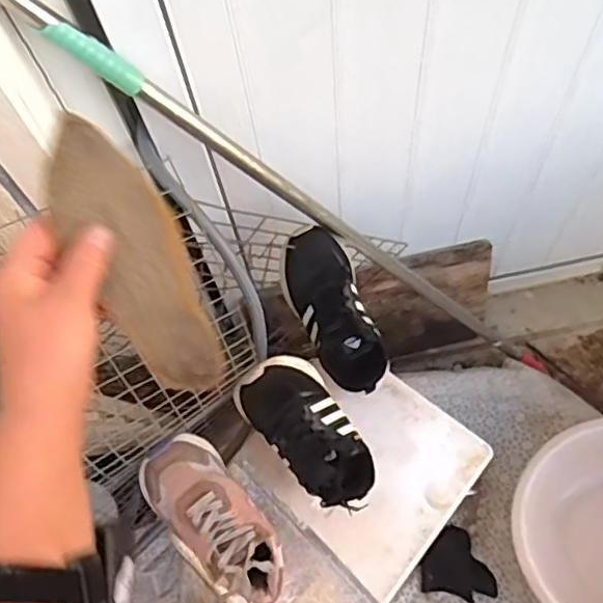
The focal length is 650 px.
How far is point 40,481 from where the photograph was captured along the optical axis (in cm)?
34.9

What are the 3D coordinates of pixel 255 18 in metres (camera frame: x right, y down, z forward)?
(-0.046, -0.285, 0.653)

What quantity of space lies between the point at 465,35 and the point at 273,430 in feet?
1.614

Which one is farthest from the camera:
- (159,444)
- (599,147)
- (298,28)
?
(599,147)

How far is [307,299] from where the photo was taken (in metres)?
0.852

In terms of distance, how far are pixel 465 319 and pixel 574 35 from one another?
0.481 meters

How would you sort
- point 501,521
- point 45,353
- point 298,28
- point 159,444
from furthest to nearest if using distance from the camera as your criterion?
point 501,521
point 159,444
point 298,28
point 45,353

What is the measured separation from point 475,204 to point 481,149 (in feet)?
0.481

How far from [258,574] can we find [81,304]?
0.521 meters

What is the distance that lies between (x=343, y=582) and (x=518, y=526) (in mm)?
306

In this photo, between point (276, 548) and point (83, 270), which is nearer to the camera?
point (83, 270)

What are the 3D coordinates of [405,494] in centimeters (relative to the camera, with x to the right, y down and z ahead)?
(14.0, 26.1, 88.8)

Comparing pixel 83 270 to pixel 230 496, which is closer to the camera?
pixel 83 270

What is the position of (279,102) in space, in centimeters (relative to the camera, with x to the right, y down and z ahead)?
(-2.6, -23.6, 77.0)

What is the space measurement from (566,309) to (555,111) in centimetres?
62.5

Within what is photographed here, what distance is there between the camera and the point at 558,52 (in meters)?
0.764

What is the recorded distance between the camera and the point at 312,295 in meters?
0.842

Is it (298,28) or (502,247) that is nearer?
(298,28)

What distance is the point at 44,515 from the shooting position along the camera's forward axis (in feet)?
1.128

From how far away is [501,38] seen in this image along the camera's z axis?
2.365ft

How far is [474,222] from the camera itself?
108.8 cm

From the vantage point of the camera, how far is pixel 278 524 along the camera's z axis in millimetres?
882

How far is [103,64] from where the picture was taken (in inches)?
23.72
